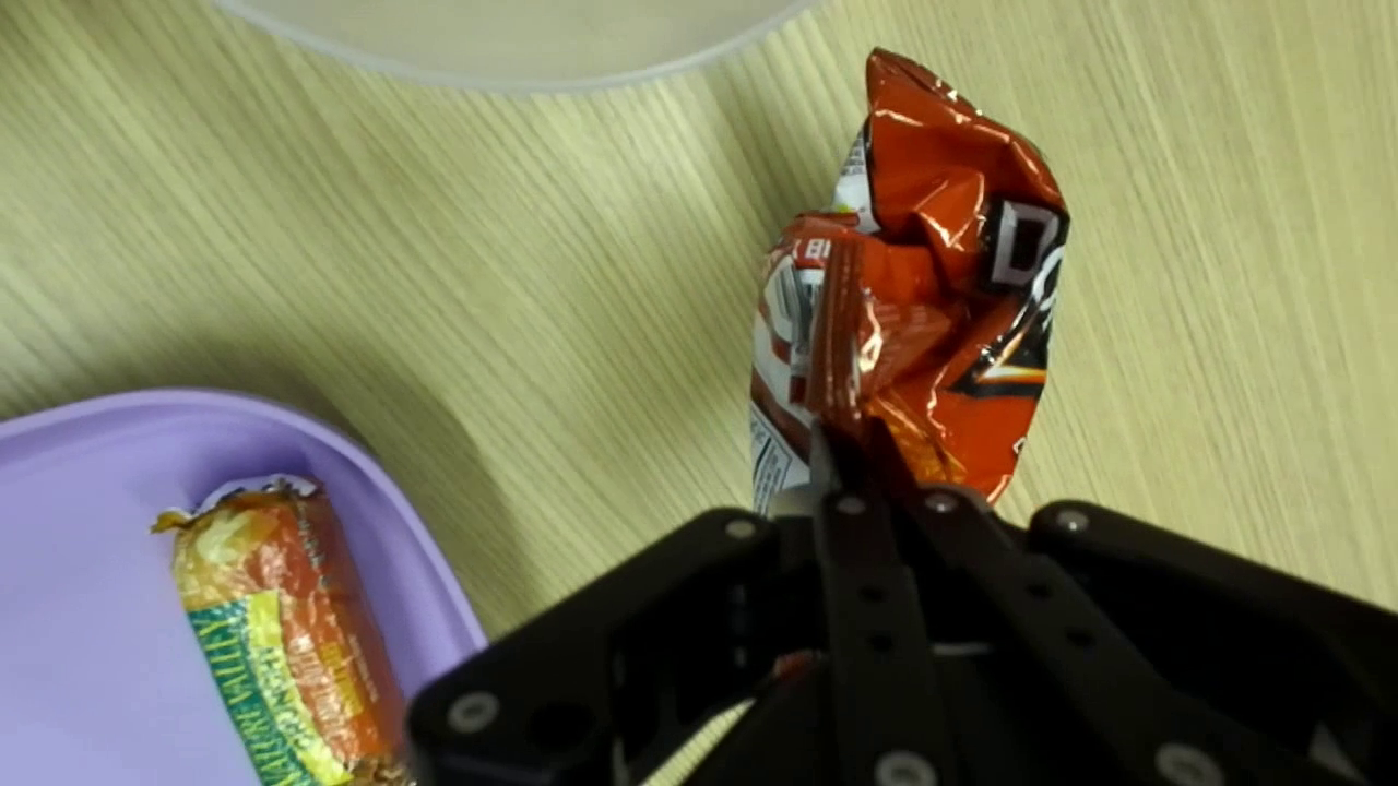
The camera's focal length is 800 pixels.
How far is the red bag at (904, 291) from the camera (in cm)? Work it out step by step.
Actual size: about 6.0 cm
Endpoints: (765, 271), (1052, 314)
Apparent size = sqrt((1052 - 765)^2 + (314 - 271)^2) = 290 px
Depth = focal length * actual size / apparent size = 800 * 6.0 / 290 = 16.6 cm
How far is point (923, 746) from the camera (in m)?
0.073
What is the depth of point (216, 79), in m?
0.207
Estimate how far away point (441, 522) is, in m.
0.261
